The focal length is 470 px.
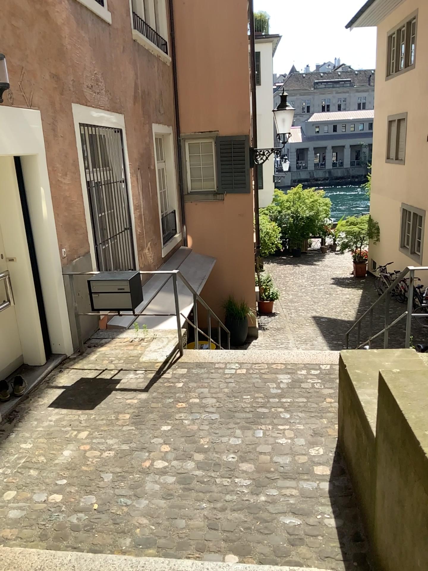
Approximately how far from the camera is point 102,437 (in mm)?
3482

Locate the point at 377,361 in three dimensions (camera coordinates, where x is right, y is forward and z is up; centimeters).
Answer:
(95, 279, -46)

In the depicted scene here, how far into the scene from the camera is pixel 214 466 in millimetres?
3092

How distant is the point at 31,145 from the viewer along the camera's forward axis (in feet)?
13.3

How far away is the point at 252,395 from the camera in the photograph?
3959 millimetres

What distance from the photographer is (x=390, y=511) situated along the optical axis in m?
1.96

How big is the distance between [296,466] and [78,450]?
4.97 feet

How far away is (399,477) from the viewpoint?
1817mm

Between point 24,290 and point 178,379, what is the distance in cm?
172

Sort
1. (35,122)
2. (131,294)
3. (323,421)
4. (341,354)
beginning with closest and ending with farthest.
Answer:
(341,354) → (323,421) → (35,122) → (131,294)

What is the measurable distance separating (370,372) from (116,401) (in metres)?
2.26

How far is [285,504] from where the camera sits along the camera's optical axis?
2727 millimetres

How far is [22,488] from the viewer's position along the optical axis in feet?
9.83

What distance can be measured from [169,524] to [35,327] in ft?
8.91

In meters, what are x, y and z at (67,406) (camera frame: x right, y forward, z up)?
(-1.23, 3.94, -1.02)

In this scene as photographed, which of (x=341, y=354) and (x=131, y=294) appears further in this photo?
(x=131, y=294)

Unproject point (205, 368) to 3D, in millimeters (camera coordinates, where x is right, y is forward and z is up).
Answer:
(-93, 4480, -796)

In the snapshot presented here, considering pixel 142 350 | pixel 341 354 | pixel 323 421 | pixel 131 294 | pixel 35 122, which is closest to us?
pixel 341 354

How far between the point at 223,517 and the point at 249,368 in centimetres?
189

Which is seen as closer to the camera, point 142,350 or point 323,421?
point 323,421

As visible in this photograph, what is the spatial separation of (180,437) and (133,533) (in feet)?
2.97

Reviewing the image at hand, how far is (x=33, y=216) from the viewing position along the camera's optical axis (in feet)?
14.4
